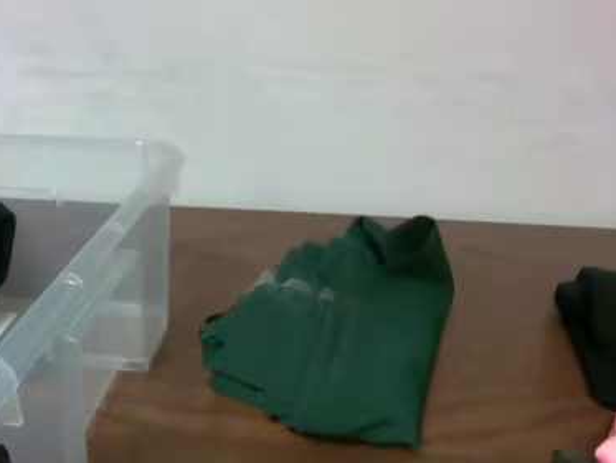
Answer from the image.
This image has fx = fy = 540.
The photo shows the dark green cloth at pixel column 322, row 341, relative to the container at pixel column 88, row 189, on the right.
the on-screen vertical direction for getting the container at pixel column 88, row 189 to the dark green cloth at pixel column 322, row 341 is down
